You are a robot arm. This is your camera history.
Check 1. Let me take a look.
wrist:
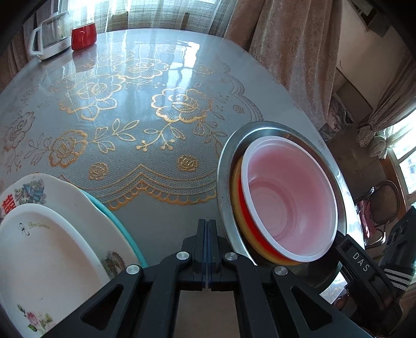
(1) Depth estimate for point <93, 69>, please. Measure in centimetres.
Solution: It's 20.2 cm away.
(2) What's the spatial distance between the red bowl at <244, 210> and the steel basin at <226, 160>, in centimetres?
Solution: Approximately 3.6 cm.
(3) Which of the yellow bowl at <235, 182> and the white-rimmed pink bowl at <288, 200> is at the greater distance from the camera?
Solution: The white-rimmed pink bowl sits farther back.
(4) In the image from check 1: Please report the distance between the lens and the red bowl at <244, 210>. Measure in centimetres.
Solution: The camera is 9.6 cm from the red bowl at <244, 210>.
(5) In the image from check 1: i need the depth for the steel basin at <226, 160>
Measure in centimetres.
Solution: About 10.9 cm from the camera.
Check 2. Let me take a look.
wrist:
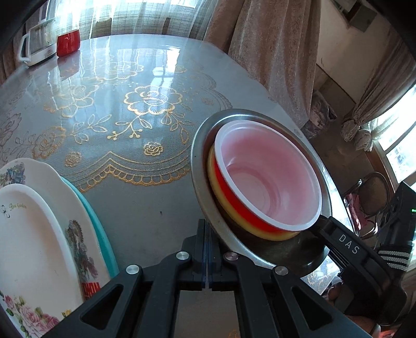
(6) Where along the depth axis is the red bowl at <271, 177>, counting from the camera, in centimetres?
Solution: Roughly 16.4 cm from the viewpoint.
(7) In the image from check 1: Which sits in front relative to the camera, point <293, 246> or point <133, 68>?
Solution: The nearer one is point <293, 246>.
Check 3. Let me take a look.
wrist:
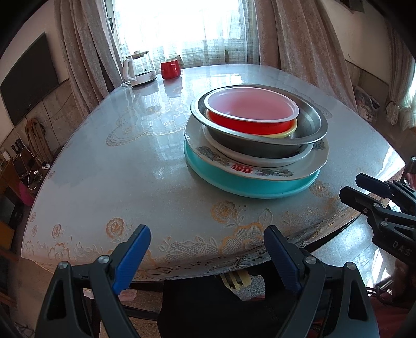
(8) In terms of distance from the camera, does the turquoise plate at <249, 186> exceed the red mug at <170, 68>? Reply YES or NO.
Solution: NO
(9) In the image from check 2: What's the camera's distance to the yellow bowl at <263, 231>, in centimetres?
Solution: About 10.5 cm from the camera.
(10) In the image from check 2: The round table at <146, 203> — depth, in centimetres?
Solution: About 13.7 cm.
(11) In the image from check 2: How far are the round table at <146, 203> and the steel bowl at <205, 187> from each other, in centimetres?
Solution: Around 6.8 cm, point to point.
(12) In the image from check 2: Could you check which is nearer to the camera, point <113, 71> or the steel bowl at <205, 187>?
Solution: Closer: the steel bowl at <205, 187>
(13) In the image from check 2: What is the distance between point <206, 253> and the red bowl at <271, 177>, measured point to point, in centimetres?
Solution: ~11.5 cm
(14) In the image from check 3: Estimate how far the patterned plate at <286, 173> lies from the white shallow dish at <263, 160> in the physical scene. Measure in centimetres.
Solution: ~2.7 cm
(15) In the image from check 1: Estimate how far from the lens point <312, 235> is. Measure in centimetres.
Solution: The depth is 12.3 cm.
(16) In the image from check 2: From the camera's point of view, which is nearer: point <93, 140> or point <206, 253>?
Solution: That's point <206, 253>.
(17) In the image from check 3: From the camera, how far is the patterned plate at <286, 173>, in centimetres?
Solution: 14.1 cm from the camera.
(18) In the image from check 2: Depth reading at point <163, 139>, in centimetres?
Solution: Point <163, 139> sits about 17.9 cm away.
